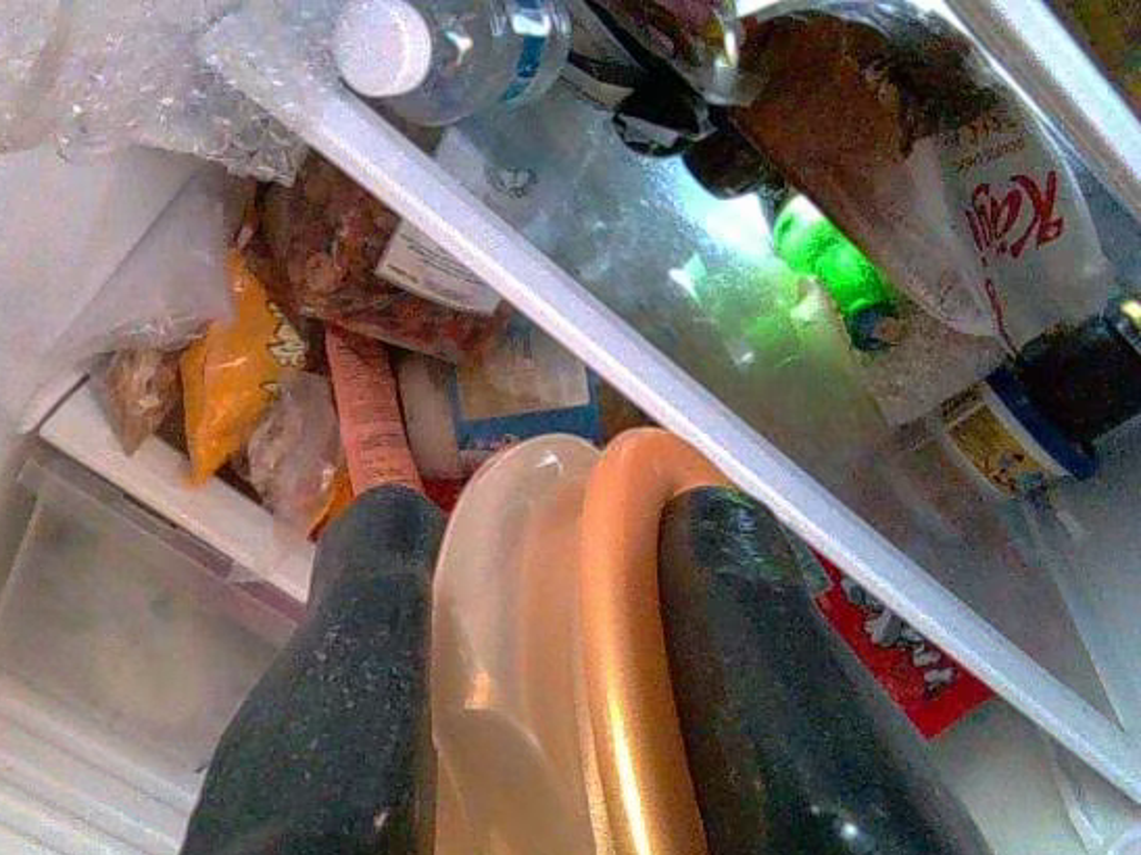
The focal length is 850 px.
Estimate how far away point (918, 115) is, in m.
0.426
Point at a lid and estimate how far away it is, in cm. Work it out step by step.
Position in the image: (382, 40)
Edges: (332, 49), (430, 49)
Size in pixels = 430 - 332 = 98 px
Real size ≈ 3.2 cm
Depth = focal length · real size / size in pixels = 850 · 3.2 / 98 = 27.8 cm
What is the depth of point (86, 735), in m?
0.585
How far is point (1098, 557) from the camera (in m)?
0.541
